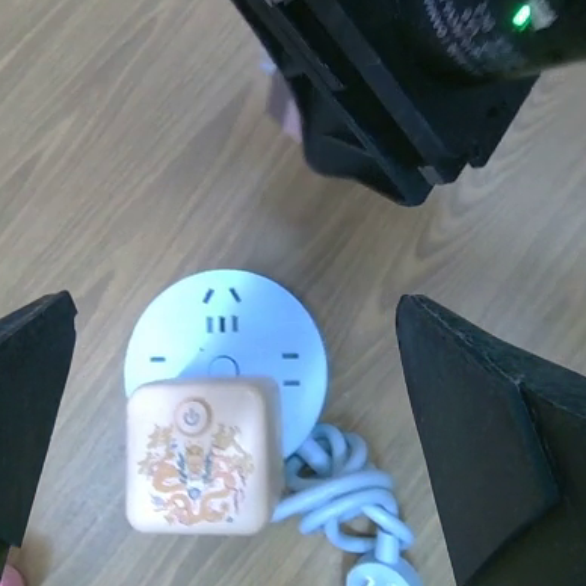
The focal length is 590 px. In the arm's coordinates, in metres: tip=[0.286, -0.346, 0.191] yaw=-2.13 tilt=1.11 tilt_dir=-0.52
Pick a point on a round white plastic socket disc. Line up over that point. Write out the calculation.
Round white plastic socket disc: pixel (218, 322)
Going straight down, the gripper lands at: (270, 338)
Gap right in the picture ~ -0.026 m
Gap up in the picture ~ 0.009 m
Picture right, in the arm's axes = (cos(yaw), sin(yaw)) = (cos(-2.13), sin(-2.13)) = (-0.531, -0.848)
Picture up, in the arm's axes = (-sin(yaw), cos(yaw)) = (0.848, -0.531)
Move = gap right * picture right + gap up * picture up = -0.026 * (-0.531, -0.848) + 0.009 * (0.848, -0.531) = (0.021, 0.017) m
Target = tip + move = (0.286, -0.346) + (0.021, 0.017) = (0.307, -0.329) m
Length of the move = sqrt(0.021**2 + 0.017**2) = 0.027 m
Already lined up (within 0.02 m)? 0.027 >= 0.02, so no
